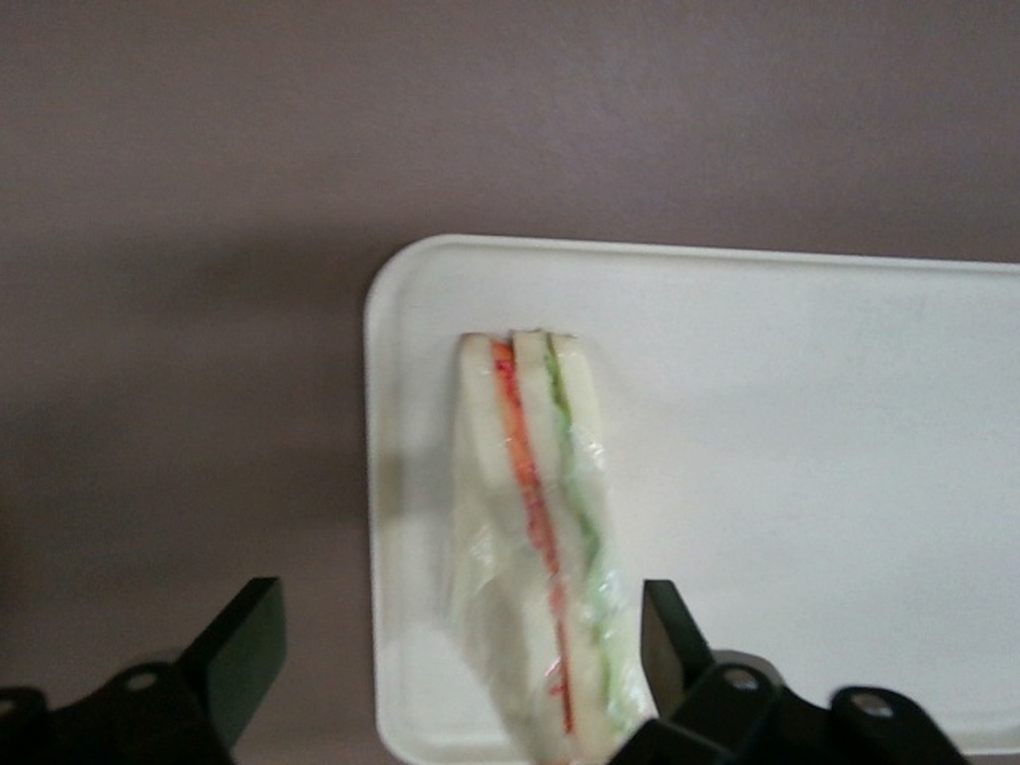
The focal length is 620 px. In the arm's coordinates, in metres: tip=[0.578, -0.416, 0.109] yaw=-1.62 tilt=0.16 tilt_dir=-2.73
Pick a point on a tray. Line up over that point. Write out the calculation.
Tray: pixel (813, 410)
Where the gripper would land: (466, 452)
Offset right in the picture ≈ 0.153 m
Offset up in the picture ≈ 0.007 m
Picture right, in the arm's axes = (cos(yaw), sin(yaw)) = (cos(-1.62), sin(-1.62)) = (-0.049, -0.999)
Picture up, in the arm's axes = (-sin(yaw), cos(yaw)) = (0.999, -0.049)
Move = offset right × picture right + offset up × picture up = 0.153 × (-0.049, -0.999) + 0.007 × (0.999, -0.049) = (-0.001, -0.153) m
Target = tip + move = (0.578, -0.416) + (-0.001, -0.153) = (0.577, -0.569) m
Distance to move = √((-0.001)² + (-0.153)²) = 0.153 m
Lined up before moving (within 0.02 m)? 0.153 ≥ 0.02, so no
